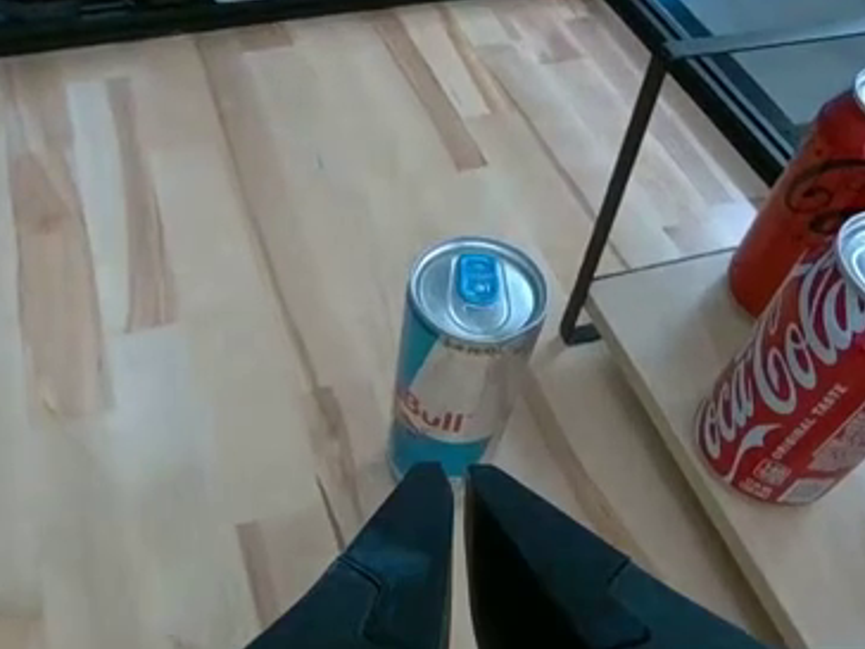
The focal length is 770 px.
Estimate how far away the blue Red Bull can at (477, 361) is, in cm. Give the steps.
Physical size ≈ 4.9 cm
Opposite edges: (399, 350), (526, 368)
Size in the image = √((526 − 399)² + (368 − 350)²) = 128 px
Distance from the camera = focal length × physical size / size in the image = 770 × 4.9 / 128 = 29.5 cm
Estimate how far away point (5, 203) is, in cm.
47.7
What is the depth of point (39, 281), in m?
0.443
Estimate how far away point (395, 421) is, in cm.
34.6
